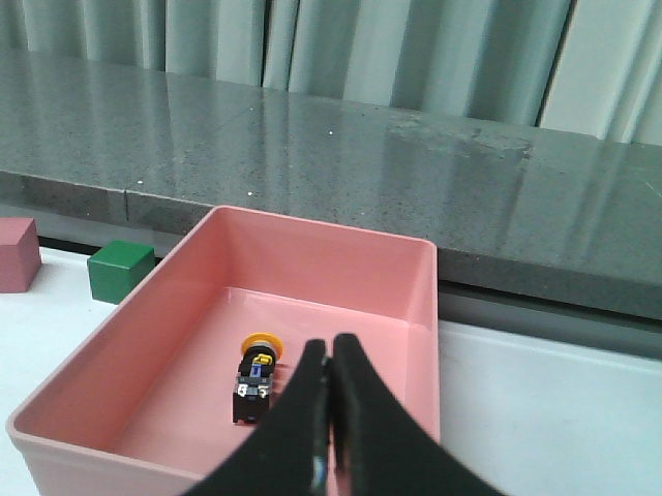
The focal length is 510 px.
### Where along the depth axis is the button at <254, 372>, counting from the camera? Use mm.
421 mm, roughly.

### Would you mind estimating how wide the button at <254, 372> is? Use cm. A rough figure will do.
My estimate is 3 cm.

